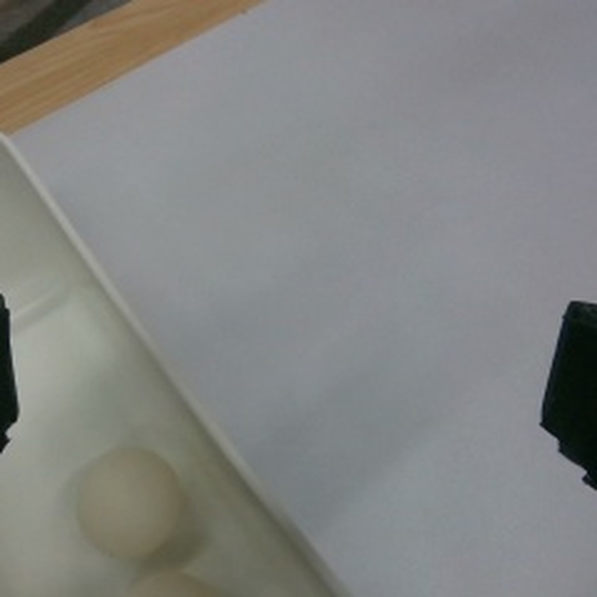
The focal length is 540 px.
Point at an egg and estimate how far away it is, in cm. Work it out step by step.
Position in the image: (130, 496)
Endpoints: (130, 448), (130, 555)
Size in the image = 555 − 448 = 107 px
Actual size ≈ 4.2 cm
Depth = focal length × actual size ÷ size in the image = 540 × 4.2 ÷ 107 = 21.2 cm
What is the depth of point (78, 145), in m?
0.334
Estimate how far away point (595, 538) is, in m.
0.217
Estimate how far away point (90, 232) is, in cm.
30.1
